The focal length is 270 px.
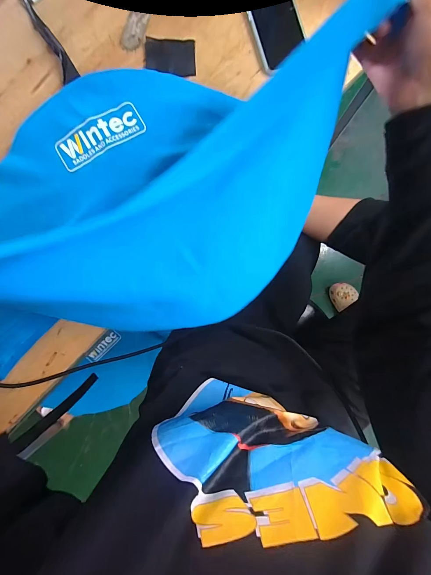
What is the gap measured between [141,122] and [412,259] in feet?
1.26

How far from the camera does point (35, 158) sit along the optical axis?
0.37 metres

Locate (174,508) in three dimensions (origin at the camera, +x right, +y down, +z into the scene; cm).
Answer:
(-2.5, 13.7, 16.6)

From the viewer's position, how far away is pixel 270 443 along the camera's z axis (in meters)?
0.23

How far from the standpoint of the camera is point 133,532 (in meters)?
0.16

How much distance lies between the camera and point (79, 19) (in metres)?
0.42

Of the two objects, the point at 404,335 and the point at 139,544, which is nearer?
the point at 139,544

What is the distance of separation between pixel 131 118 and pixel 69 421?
110.6 centimetres

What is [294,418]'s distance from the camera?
0.27 meters

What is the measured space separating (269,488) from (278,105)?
0.32 meters

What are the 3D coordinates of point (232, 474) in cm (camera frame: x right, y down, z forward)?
(1.3, 13.7, 19.7)

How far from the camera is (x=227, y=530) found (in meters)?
0.16

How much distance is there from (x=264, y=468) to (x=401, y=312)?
0.21m

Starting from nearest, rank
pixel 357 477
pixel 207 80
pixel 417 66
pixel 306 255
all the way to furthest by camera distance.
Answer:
pixel 357 477 → pixel 417 66 → pixel 207 80 → pixel 306 255

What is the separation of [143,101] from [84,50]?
15.3 cm

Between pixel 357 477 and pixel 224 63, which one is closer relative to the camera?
pixel 357 477

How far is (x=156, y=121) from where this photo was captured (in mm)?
375

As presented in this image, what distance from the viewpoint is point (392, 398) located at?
28.7 cm

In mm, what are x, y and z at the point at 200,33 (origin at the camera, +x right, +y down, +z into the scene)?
(-23, -402, 423)

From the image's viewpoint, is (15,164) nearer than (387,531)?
No

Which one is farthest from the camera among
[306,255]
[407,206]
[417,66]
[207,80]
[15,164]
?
[306,255]

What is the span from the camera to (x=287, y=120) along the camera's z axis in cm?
25.7

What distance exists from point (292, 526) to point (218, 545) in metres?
0.04
